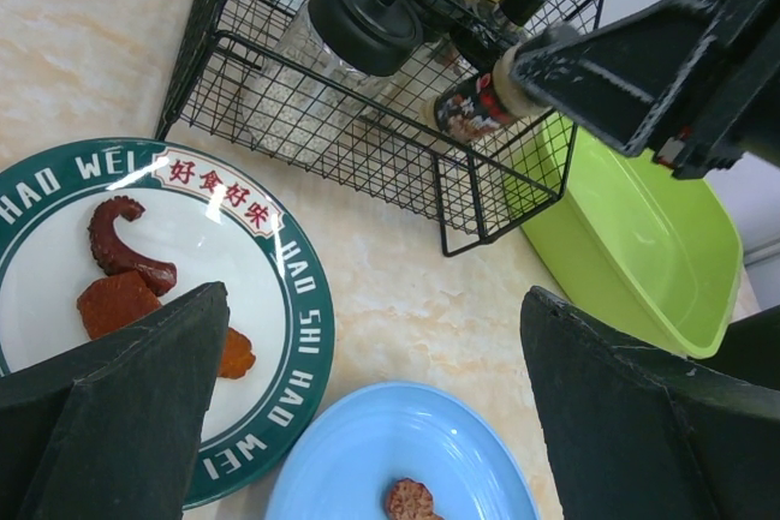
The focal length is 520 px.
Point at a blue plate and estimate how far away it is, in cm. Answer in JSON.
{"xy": [397, 432], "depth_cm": 32.6}
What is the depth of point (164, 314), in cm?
11.6
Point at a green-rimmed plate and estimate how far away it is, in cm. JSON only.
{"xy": [11, 268], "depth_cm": 24.6}
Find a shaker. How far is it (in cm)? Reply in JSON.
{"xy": [351, 39], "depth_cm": 26.9}
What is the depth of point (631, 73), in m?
0.236
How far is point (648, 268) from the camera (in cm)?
65.3
